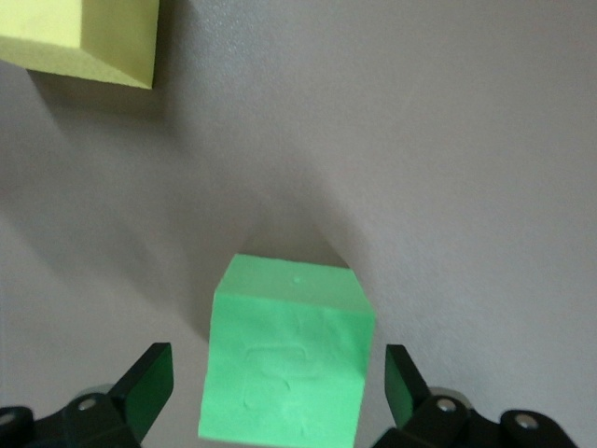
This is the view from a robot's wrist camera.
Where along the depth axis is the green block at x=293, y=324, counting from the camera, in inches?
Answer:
About 5.2 inches
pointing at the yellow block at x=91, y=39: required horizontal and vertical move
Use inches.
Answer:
Left: 2.4 inches, then up: 5.1 inches
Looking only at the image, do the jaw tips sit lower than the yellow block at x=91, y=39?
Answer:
Yes
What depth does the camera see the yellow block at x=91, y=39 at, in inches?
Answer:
About 4.8 inches
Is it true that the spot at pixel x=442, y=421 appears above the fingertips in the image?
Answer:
No
